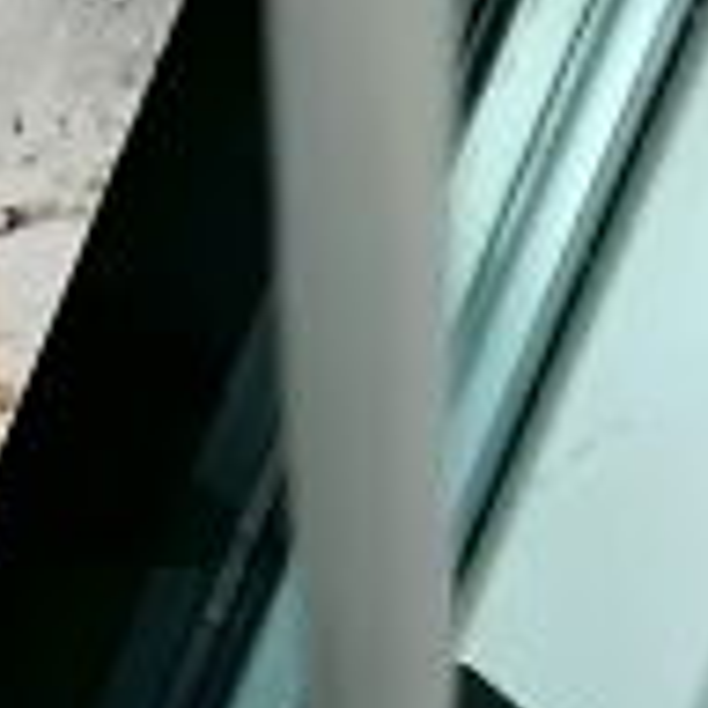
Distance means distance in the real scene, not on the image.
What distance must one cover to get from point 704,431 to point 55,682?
15.0 cm

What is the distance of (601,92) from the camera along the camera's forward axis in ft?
1.24

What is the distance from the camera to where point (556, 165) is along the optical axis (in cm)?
37.6

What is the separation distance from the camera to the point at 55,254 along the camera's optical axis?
1.188 ft

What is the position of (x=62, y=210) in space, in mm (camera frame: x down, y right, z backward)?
(-29, -59, -361)

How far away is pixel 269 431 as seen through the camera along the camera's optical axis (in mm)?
371

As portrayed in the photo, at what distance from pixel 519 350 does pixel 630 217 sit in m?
0.04

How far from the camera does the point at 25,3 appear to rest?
355mm

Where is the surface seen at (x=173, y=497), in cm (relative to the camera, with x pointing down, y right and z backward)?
(3.0, -3.8, -36.9)

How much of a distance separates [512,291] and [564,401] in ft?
0.09

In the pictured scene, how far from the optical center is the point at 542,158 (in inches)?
14.79

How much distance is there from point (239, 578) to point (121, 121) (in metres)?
0.10

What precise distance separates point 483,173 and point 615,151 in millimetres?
29

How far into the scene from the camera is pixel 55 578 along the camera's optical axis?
0.37 meters

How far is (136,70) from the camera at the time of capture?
0.36 m

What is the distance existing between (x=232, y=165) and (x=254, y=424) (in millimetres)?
53

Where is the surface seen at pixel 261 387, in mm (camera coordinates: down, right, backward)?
(7, -19, -370)

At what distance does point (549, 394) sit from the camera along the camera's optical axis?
0.38 meters
